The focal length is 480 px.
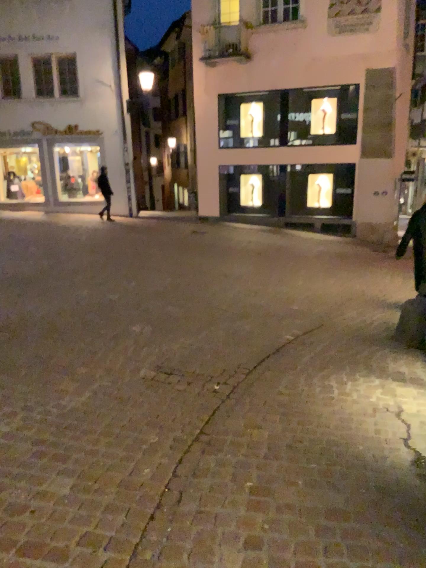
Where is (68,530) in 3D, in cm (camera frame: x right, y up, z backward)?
(-55, -98, -184)

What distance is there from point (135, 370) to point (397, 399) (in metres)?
1.82

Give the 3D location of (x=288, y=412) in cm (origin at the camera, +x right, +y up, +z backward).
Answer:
(47, -83, -291)

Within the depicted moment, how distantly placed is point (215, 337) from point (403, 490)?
8.18ft

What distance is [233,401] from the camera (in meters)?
3.09

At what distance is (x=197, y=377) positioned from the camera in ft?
11.4

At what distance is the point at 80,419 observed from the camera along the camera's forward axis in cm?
271

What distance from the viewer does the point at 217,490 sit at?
2.12 meters

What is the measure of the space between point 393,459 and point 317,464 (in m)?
0.39

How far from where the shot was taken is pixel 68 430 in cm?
258

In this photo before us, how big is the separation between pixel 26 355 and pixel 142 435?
155 centimetres

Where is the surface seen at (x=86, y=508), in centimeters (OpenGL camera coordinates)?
(-52, -95, -197)

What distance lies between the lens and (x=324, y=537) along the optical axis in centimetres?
180

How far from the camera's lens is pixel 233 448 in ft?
8.14

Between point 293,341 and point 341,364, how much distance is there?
68cm

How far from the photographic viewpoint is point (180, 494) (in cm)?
209

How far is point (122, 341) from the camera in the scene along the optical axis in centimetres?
412
